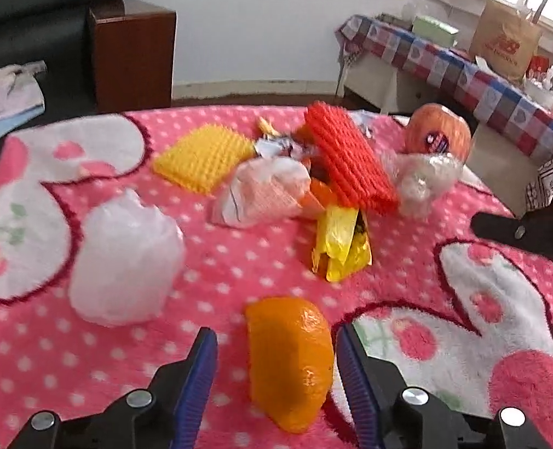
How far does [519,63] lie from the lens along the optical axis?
3.932 ft

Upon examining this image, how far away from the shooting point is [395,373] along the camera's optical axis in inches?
3.44

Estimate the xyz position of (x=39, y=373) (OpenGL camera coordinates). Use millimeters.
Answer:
(-123, -73, -129)

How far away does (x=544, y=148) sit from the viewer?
950mm

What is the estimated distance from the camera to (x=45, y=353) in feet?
0.453

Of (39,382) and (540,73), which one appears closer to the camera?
(39,382)

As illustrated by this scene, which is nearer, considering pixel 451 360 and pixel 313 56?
pixel 451 360

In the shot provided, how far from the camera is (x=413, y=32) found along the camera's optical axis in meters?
1.474

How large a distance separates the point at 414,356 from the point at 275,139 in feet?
0.635

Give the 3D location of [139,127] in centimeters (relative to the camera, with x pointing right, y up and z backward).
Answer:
(-13.2, 9.5, -30.0)

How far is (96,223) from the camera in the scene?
0.486 ft

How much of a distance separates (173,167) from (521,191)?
54.83 inches

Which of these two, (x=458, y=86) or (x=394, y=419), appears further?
(x=458, y=86)

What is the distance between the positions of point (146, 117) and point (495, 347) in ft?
1.194

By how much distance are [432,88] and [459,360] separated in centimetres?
194.6

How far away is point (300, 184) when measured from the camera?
0.205 meters

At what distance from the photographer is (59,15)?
79.2 centimetres

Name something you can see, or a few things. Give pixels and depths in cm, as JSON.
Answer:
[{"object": "peel", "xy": [290, 362], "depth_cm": 14.5}]
